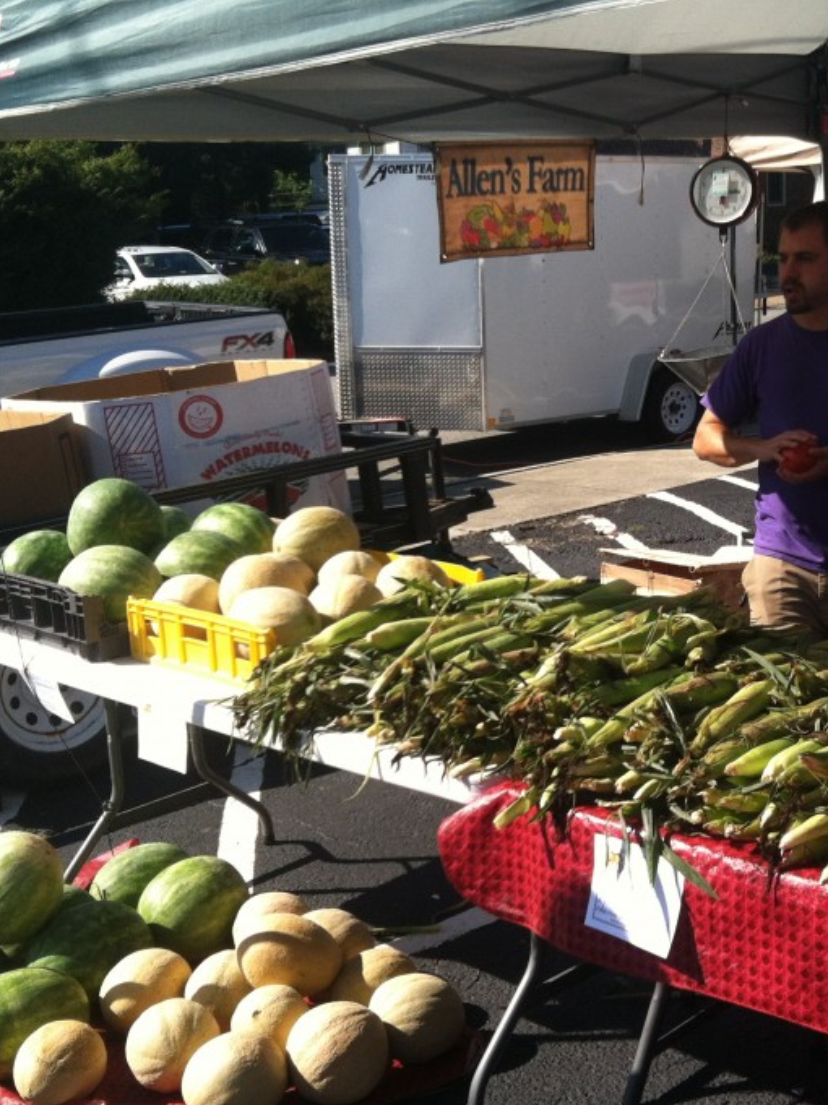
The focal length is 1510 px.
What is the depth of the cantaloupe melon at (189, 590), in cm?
439.1
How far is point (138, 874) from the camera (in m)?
4.20
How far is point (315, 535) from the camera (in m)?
4.66
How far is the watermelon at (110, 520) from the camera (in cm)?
497.3
